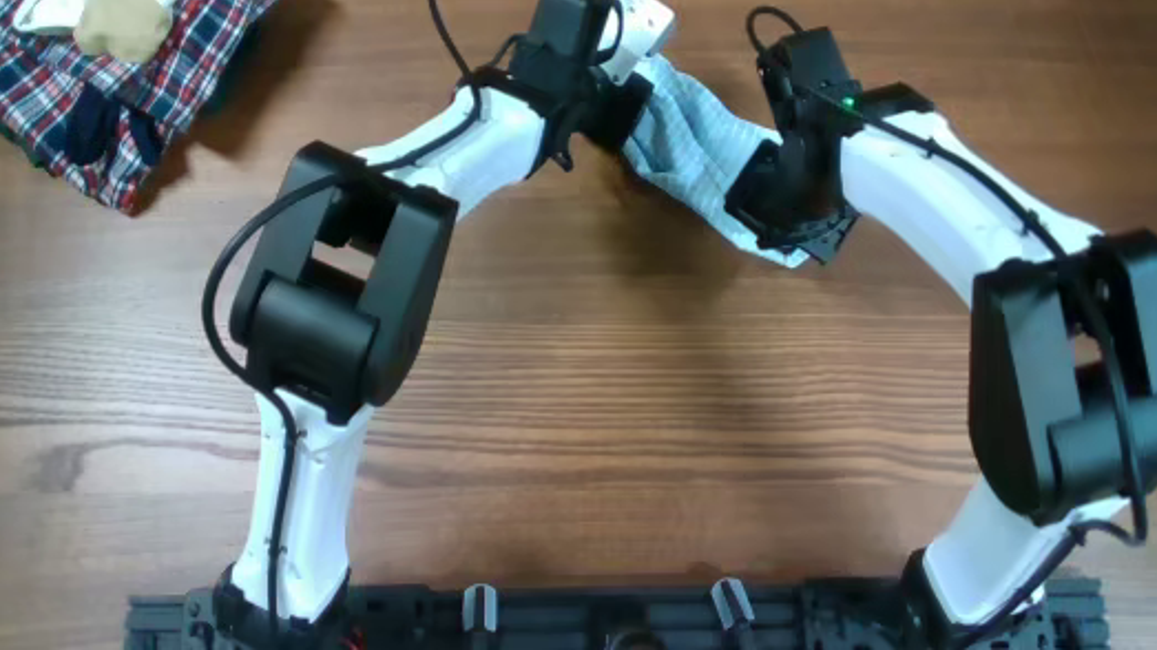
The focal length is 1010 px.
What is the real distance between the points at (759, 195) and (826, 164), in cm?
15.8
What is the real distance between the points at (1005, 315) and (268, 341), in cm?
37.3
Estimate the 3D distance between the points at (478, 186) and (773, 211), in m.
0.280
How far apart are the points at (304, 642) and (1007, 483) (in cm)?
45.1
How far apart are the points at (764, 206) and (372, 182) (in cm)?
37.9
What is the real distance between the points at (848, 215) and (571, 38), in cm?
27.3
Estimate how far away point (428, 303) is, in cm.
56.3
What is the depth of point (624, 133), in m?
0.884
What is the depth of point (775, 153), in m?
0.841
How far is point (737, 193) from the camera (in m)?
0.829
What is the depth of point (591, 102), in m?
0.837
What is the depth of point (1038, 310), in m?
0.464
